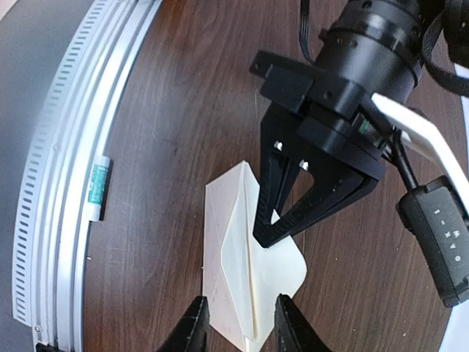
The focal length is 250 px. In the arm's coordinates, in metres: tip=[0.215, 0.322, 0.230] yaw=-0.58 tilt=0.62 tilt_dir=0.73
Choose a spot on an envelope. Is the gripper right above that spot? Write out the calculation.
Envelope: pixel (246, 275)
Going straight down, the gripper lands at: (222, 271)
Error right in the picture ≈ 0.016 m
Error up in the picture ≈ -0.002 m
Picture right, in the arm's axes = (cos(yaw), sin(yaw)) = (cos(-0.58), sin(-0.58)) = (0.836, -0.548)
Picture up, in the arm's axes = (-sin(yaw), cos(yaw)) = (0.548, 0.836)
Move = error right × picture right + error up × picture up = 0.016 × (0.836, -0.548) + (-0.002) × (0.548, 0.836) = (0.012, -0.010) m
Goal = tip + move = (0.215, 0.322) + (0.012, -0.010) = (0.227, 0.312) m
Distance to move = √(0.012² + (-0.010)²) = 0.016 m
Lined up (within 0.02 m)? 0.016 < 0.02, so yes
